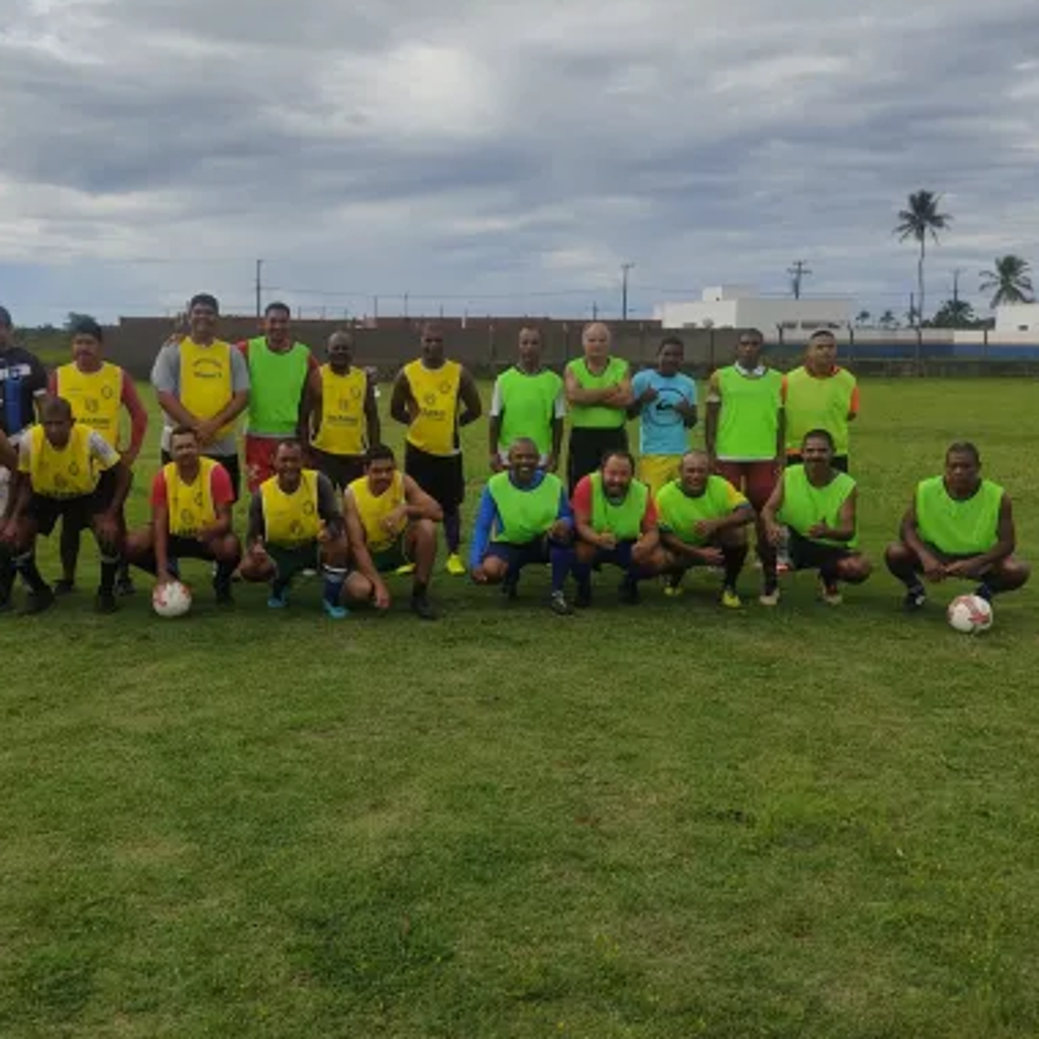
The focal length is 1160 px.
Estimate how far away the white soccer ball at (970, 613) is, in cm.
650.4
